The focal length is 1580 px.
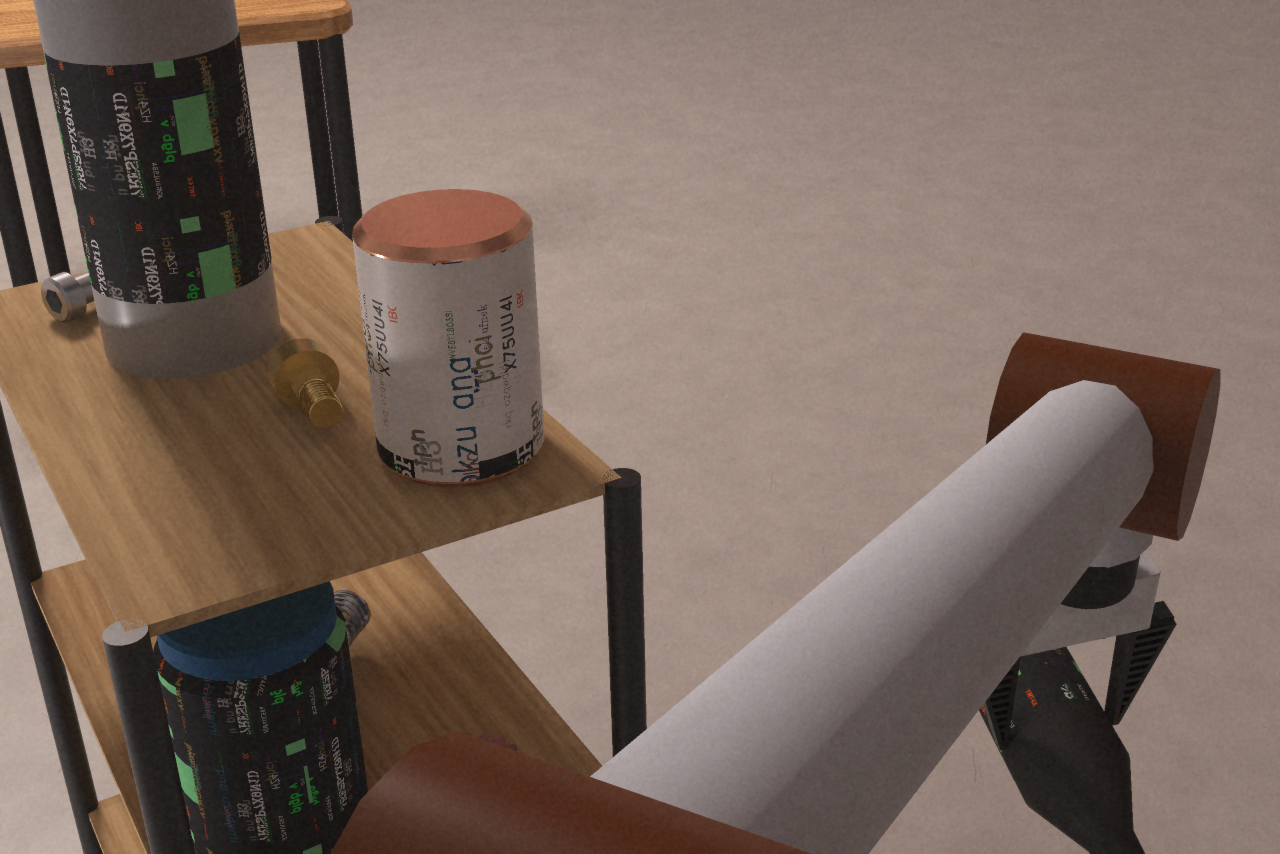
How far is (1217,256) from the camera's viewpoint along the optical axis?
227.5 centimetres

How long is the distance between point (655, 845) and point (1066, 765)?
711 mm

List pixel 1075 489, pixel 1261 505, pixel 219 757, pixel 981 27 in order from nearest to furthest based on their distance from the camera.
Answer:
pixel 219 757, pixel 1075 489, pixel 1261 505, pixel 981 27

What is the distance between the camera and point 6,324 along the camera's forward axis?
0.829m

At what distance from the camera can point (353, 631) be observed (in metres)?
0.852

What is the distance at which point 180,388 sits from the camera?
76.0 cm

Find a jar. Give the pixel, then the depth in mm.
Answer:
[265,725], 677 mm

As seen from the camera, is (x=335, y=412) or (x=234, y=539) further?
(x=335, y=412)

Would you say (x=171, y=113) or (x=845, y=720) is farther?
(x=171, y=113)

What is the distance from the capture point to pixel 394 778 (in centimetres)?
40.7

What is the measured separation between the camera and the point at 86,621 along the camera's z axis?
0.905 metres

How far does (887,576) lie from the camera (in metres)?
0.587

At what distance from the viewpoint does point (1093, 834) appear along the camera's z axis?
1.011 meters

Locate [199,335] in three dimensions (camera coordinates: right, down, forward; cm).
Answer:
(-21.3, -4.4, 76.2)

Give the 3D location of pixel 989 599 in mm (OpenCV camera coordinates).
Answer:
(135, 67, 609)

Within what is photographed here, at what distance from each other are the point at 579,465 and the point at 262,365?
0.627ft

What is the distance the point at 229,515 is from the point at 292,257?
11.04 inches

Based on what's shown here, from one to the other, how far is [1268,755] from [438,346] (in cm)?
97.9
